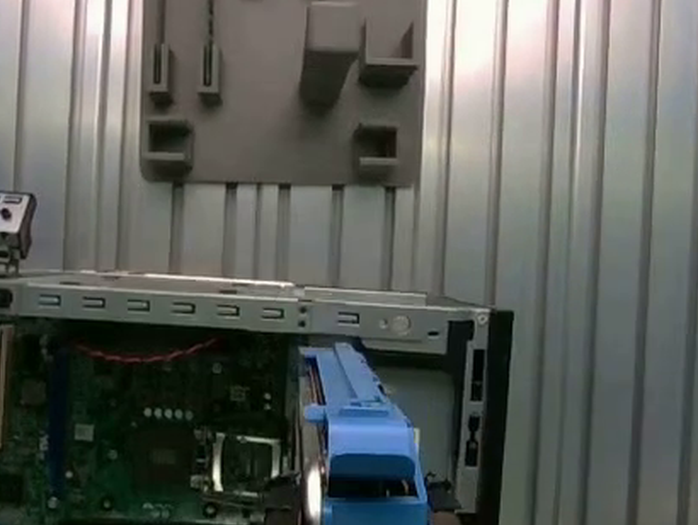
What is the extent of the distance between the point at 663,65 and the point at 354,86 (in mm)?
238

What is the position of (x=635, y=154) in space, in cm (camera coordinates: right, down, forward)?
(21.8, -8.3, 52.7)

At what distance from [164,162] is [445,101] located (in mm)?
216

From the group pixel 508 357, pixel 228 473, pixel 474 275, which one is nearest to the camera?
pixel 508 357

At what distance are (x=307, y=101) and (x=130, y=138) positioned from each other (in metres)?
0.135

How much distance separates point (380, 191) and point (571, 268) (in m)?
0.156

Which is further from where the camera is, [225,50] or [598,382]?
[598,382]

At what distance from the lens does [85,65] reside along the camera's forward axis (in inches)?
19.28

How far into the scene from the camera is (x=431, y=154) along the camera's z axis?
513mm

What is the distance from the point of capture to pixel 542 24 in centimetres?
52.1

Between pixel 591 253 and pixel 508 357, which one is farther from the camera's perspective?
pixel 591 253

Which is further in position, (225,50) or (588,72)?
(588,72)

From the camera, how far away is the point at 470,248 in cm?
51.5

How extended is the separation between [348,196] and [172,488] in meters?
0.248

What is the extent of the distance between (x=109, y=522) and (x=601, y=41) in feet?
1.682

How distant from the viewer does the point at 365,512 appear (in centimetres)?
13.3

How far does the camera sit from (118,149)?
19.36 inches

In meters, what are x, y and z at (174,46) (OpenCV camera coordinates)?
(-0.128, -0.158, 0.487)

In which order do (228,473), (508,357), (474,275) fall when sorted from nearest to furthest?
(508,357) → (228,473) → (474,275)

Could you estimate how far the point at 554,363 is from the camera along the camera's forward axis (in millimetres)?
522

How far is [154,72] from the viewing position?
0.467 metres

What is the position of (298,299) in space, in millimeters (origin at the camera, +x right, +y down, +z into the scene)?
(-26, 18, 340)

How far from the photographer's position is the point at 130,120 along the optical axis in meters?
0.493
